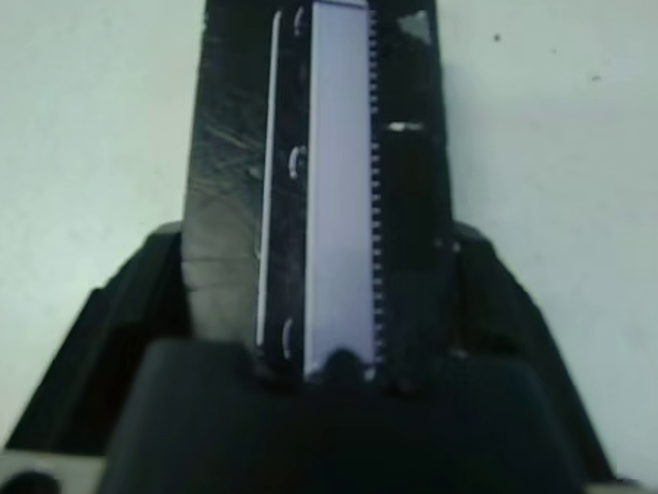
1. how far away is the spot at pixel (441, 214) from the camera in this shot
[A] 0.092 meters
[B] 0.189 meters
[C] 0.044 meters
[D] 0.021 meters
[A]
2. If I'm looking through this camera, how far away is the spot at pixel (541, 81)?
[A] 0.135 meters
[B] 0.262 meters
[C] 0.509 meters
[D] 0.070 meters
[A]
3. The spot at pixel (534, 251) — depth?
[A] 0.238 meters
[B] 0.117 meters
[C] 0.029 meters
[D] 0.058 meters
[B]
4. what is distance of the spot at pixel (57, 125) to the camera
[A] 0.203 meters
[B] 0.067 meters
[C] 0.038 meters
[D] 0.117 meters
[D]
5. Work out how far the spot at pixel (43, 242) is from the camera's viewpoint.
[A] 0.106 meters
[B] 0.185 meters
[A]
